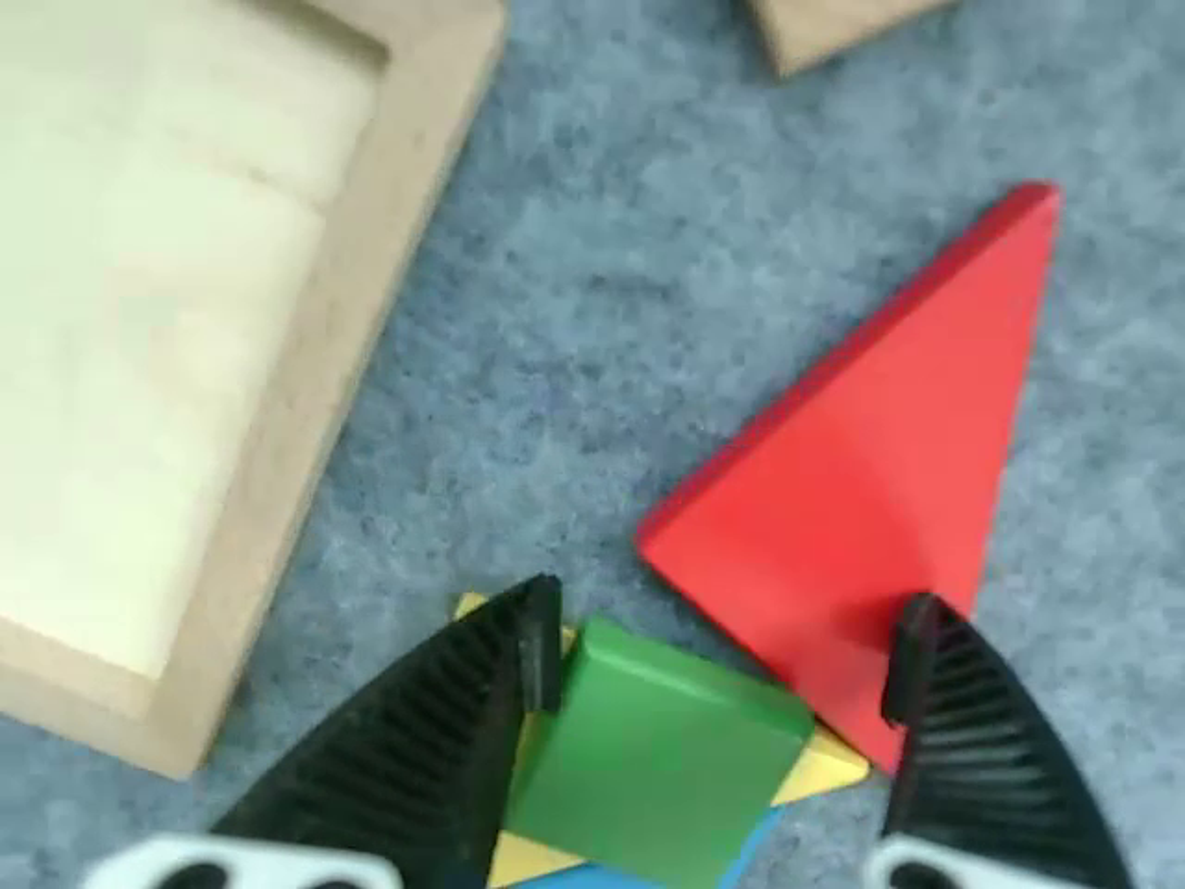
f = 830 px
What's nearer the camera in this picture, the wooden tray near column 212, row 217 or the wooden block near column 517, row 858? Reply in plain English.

The wooden tray.

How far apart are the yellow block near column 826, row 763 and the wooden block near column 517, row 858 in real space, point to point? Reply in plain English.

~5.0 cm

